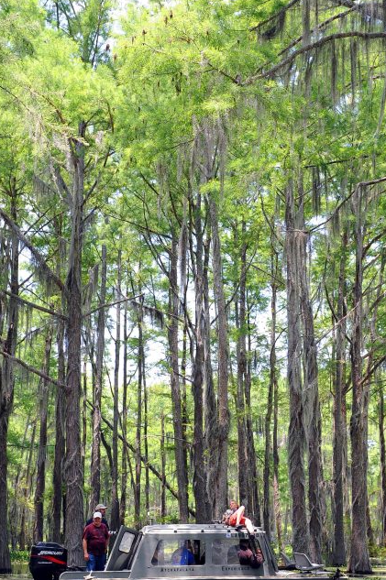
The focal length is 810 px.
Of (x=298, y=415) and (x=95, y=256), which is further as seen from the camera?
(x=95, y=256)

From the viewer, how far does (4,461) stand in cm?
2377

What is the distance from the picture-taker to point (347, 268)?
85.1ft

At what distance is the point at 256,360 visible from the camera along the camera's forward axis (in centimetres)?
3432

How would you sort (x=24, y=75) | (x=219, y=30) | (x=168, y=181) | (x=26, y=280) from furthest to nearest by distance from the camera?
1. (x=26, y=280)
2. (x=168, y=181)
3. (x=24, y=75)
4. (x=219, y=30)

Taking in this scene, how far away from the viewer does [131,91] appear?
50.7 feet

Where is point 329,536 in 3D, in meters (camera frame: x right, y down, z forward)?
(7.35, 13.27, 43.03)

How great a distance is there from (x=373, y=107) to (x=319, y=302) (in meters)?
9.19

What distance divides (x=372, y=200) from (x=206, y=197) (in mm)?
9876

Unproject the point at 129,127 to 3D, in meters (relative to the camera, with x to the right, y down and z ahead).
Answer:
(-1.42, -3.66, 18.47)

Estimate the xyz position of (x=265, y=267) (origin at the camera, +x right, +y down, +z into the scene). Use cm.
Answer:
(278, -88, 3108)

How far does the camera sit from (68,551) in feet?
63.2

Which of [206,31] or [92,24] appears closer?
[206,31]

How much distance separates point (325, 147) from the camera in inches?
710

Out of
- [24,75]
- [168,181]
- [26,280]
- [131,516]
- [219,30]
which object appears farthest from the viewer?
[131,516]

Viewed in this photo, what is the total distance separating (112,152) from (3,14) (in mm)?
11064

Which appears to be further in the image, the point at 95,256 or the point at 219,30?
the point at 95,256

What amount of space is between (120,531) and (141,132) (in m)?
8.71

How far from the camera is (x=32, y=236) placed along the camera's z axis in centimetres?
2607

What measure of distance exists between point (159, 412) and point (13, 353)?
2055cm

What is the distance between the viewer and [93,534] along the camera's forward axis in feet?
53.8

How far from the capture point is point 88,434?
45.9m

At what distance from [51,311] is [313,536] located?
11.6m
